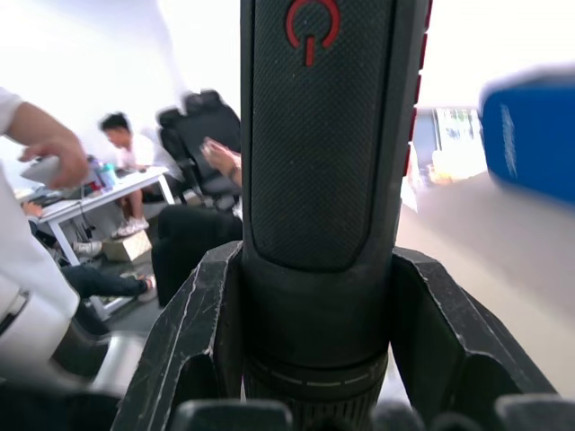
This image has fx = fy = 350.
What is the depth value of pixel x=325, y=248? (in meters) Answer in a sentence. The distance between the lens and pixel x=325, y=248 is 0.065 meters.
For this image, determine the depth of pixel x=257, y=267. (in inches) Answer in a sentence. The depth of pixel x=257, y=267 is 2.8 inches.
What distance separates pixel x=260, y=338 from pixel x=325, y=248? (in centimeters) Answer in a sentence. The distance from pixel x=260, y=338 to pixel x=325, y=248 is 2.8 centimeters.
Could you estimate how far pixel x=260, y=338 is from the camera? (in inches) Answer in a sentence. The camera is separated from pixel x=260, y=338 by 3.0 inches.
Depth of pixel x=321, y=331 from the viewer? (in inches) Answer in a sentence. Pixel x=321, y=331 appears at a camera distance of 2.9 inches.
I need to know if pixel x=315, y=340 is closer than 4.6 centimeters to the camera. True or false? false
